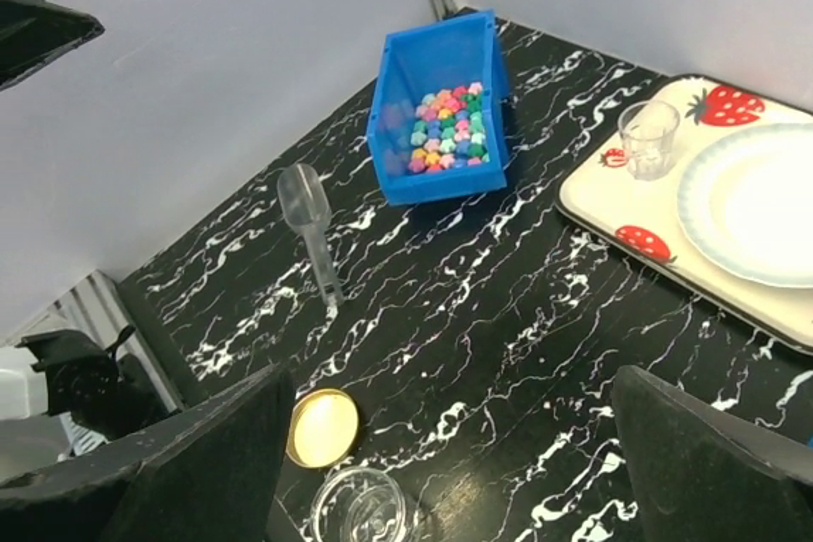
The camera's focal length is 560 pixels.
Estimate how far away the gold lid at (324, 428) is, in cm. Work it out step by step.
Actual span ≈ 8.5 cm
Edge pixels: (318, 468), (330, 389)
Span in the image = √((330 − 318)² + (468 − 389)²) = 80 px
Depth = focal length × actual span / span in the image = 560 × 8.5 / 80 = 59.5 cm
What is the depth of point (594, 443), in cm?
50.9
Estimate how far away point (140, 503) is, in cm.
7.9
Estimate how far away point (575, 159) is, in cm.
69.9
